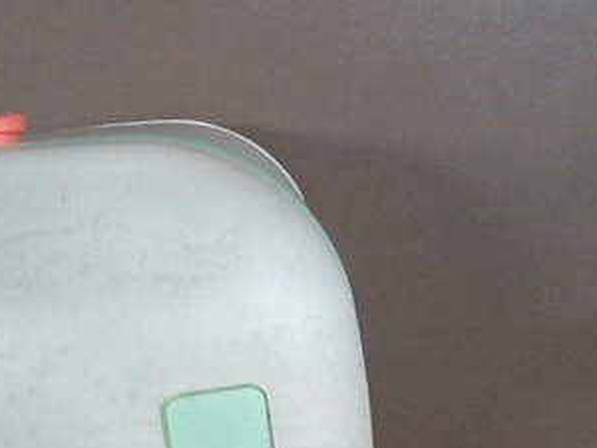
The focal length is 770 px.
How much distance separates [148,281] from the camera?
0.572ft

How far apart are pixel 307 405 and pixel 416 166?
192 millimetres

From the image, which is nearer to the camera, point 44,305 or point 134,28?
point 44,305

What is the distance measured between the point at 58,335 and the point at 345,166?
20.2 centimetres

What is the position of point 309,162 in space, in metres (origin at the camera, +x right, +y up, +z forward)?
(0.005, 0.028, 0.353)

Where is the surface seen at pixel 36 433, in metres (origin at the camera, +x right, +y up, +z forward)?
(-0.062, -0.049, 0.177)

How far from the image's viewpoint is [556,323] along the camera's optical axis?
0.374 m

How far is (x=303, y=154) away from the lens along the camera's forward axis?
0.352m

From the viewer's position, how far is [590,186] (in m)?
0.362

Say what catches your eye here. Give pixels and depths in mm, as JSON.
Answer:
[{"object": "pale mint-green button", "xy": [221, 441], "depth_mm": 182}]

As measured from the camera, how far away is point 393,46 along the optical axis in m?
0.345

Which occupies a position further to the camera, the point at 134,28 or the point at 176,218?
the point at 134,28

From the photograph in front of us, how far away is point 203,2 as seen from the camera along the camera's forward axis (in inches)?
13.30

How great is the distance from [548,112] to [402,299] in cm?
10.9

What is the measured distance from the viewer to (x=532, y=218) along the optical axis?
0.363 metres

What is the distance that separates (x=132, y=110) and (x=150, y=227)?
7.17 inches

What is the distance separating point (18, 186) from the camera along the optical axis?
0.175 m

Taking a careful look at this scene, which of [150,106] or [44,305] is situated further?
[150,106]
